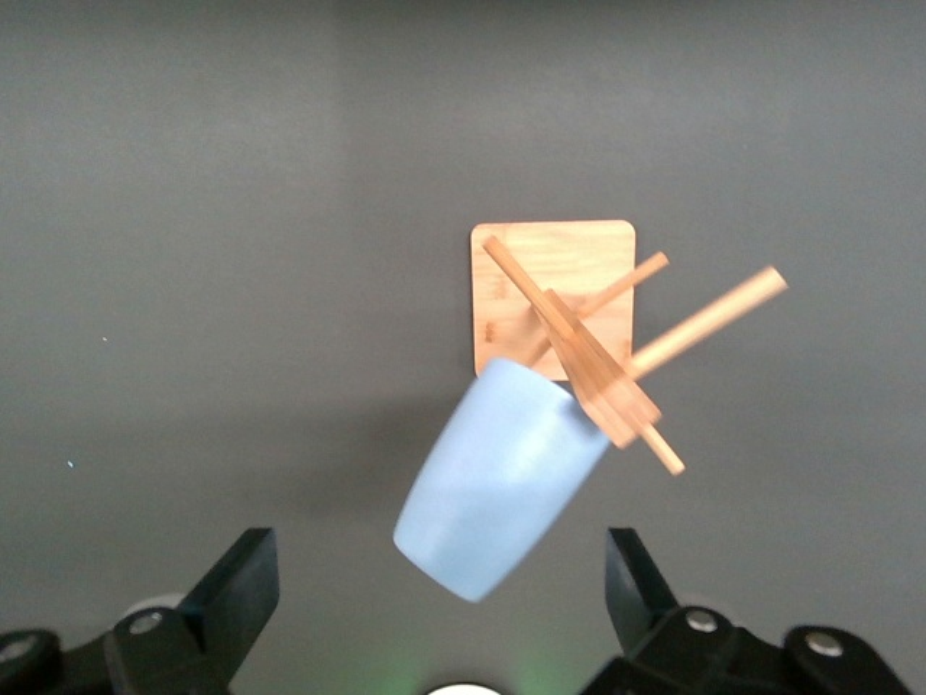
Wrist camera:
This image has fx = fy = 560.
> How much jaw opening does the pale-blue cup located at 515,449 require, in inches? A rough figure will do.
3 inches
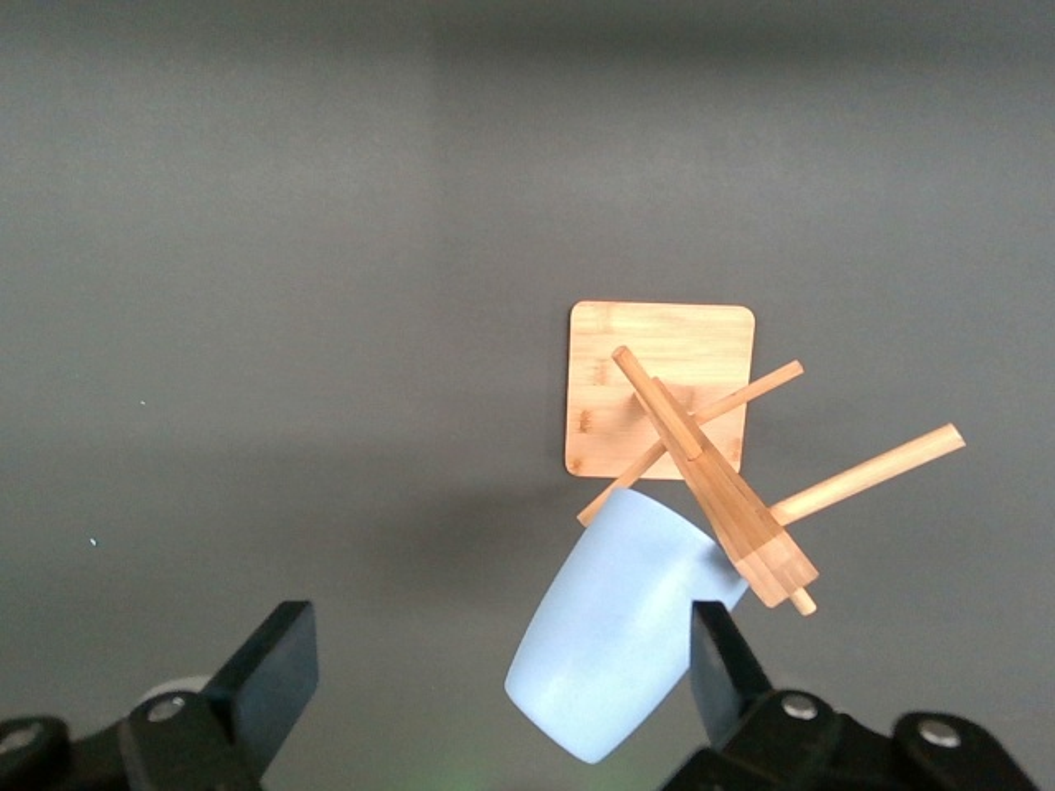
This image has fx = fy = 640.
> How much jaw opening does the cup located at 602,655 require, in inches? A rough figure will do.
3 inches
